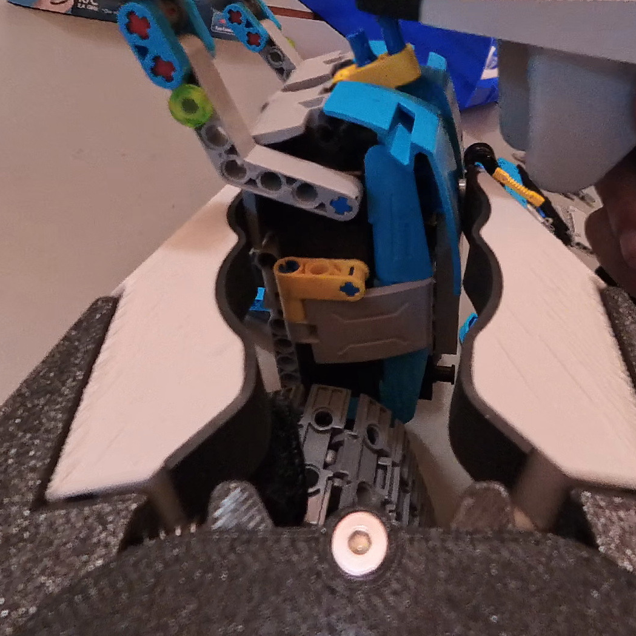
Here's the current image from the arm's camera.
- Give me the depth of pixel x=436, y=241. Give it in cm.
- 12.2 cm
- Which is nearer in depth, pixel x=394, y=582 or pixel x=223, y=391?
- pixel x=394, y=582
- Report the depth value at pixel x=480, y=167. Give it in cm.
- 13.1 cm
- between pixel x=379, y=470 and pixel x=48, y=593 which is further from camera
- pixel x=379, y=470
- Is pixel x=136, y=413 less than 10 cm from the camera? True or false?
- true
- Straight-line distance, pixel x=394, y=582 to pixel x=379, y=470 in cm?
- 8.4 cm
